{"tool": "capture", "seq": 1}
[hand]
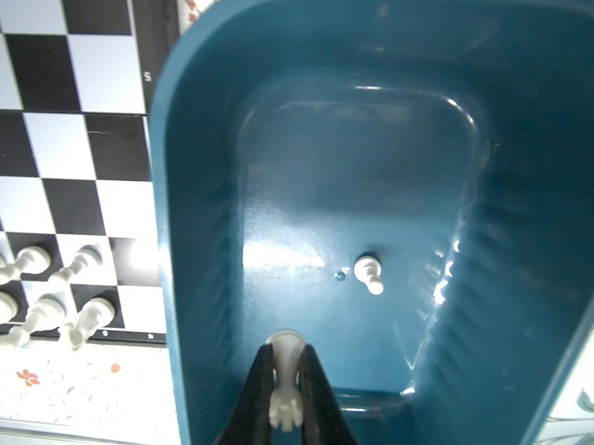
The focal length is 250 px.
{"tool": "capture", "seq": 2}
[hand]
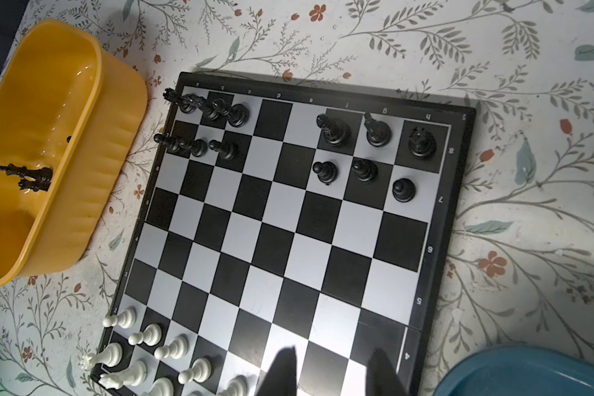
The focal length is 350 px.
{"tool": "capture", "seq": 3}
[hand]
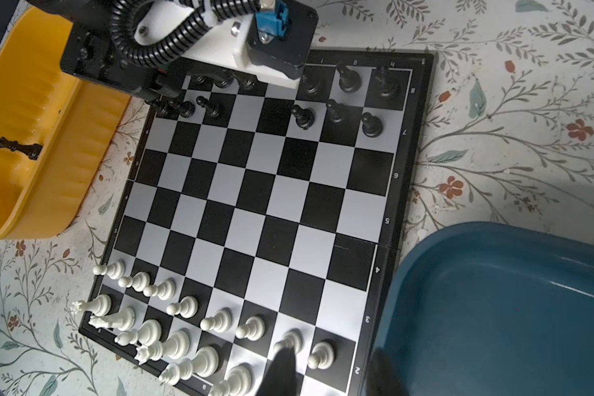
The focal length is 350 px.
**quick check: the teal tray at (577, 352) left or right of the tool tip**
Right for the teal tray at (577, 352).

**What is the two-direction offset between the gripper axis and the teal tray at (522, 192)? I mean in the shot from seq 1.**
You'd go 11.3 centimeters right and 4.4 centimeters up.

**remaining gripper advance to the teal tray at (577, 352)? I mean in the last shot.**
7.5 centimeters or so.

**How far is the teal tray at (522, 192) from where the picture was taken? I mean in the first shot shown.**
I'd say 11.8 centimeters.

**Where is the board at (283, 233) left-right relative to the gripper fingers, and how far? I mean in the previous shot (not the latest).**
Just about 3.6 centimeters left.

